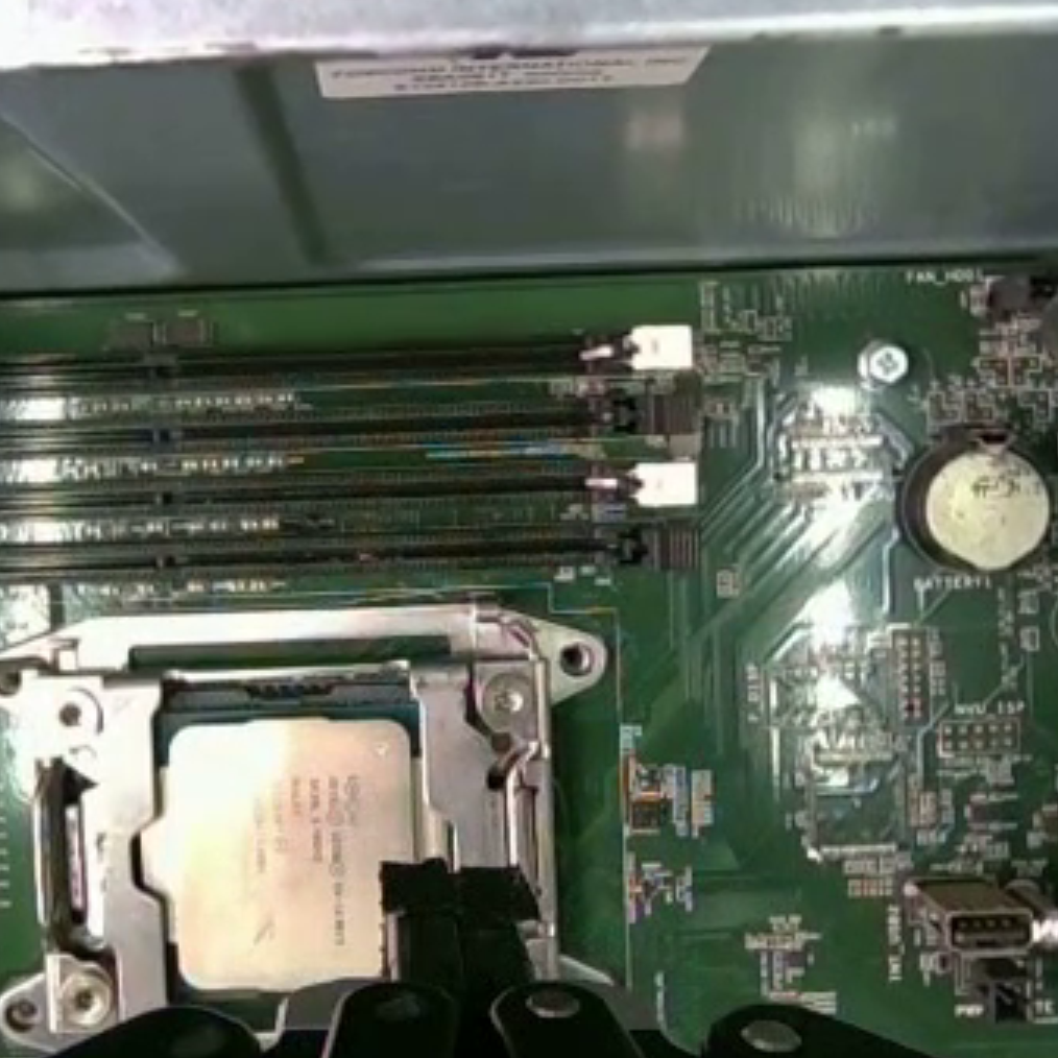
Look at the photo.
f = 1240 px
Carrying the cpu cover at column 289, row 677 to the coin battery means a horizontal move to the right in the frame.
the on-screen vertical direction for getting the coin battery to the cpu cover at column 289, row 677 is down
